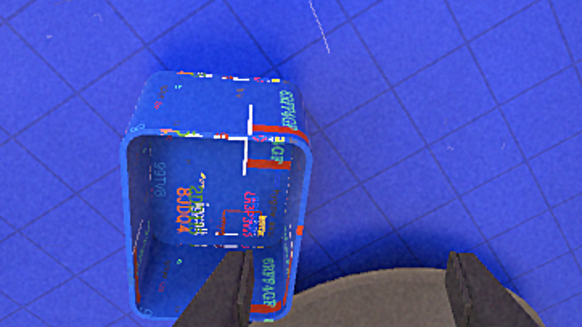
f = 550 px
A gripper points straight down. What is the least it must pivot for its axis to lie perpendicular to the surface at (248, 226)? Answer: 0°
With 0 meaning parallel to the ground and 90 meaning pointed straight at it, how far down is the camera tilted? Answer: 56°
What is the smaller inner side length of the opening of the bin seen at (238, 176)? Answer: 7.0 centimeters
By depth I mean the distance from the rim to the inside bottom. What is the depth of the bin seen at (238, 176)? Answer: 5.1 centimeters
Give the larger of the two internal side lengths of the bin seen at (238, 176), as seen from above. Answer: 10.1 centimeters
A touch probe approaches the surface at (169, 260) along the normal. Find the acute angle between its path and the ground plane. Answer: 0°
